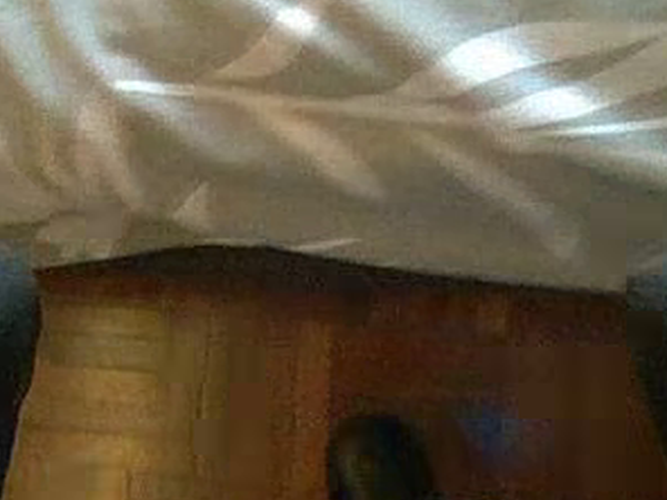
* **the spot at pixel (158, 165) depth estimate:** 30.5 centimetres
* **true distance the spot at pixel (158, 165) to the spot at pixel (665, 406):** 23.2 centimetres
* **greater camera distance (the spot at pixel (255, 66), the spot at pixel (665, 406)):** The spot at pixel (255, 66)
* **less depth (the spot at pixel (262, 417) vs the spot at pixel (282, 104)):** The spot at pixel (282, 104)
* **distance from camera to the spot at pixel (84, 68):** 28.6 centimetres
